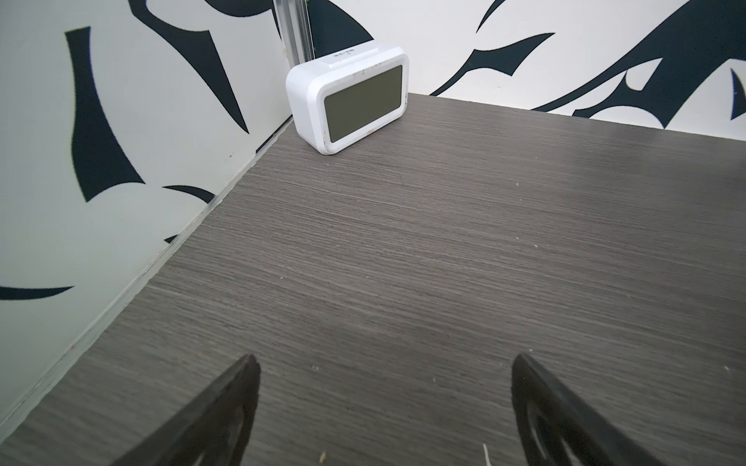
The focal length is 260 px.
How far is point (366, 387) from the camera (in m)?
0.152
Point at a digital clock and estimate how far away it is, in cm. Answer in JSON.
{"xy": [348, 88], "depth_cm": 25.7}
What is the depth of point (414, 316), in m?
0.179
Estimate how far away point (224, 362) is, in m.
0.160
